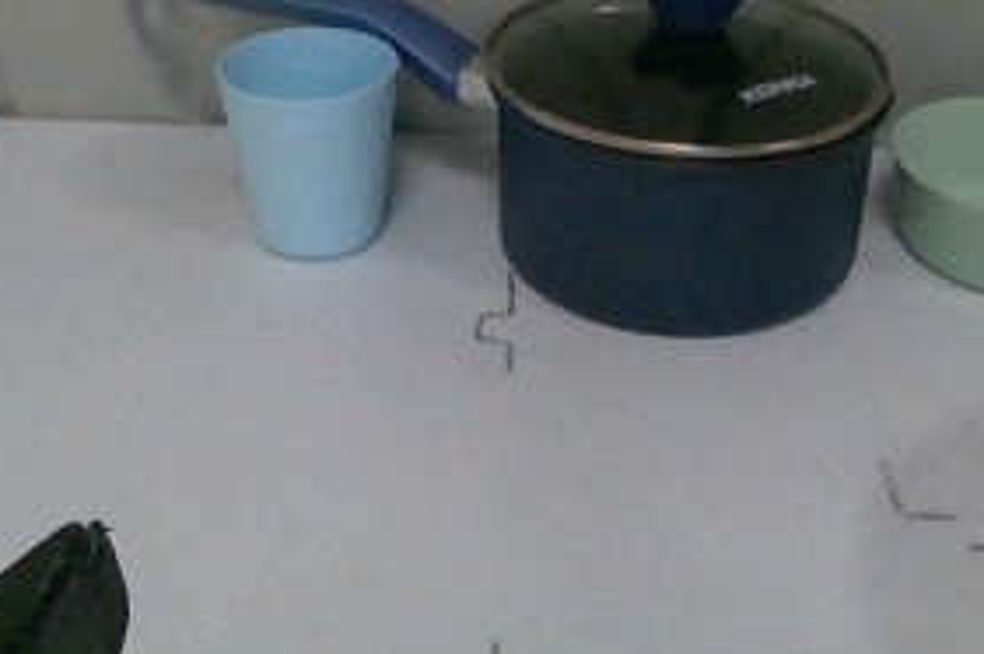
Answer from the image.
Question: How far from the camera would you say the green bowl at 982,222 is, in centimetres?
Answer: 58.7

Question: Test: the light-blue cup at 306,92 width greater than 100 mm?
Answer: No

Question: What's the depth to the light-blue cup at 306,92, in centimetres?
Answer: 62.8

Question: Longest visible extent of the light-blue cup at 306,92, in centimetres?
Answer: 10.3

